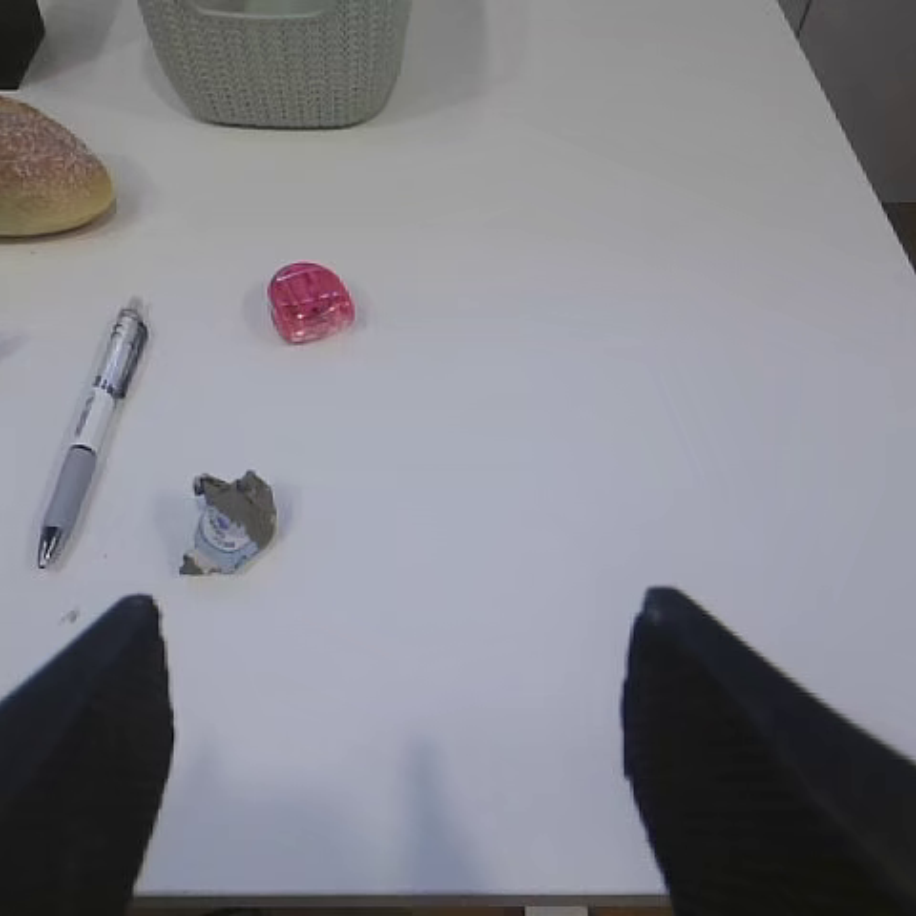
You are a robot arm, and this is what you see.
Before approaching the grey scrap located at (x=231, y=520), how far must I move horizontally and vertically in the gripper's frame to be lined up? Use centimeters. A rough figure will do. Move the gripper 6 centimeters to the left and 11 centimeters down.
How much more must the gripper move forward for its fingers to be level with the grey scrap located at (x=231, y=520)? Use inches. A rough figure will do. That'd be 9 inches.
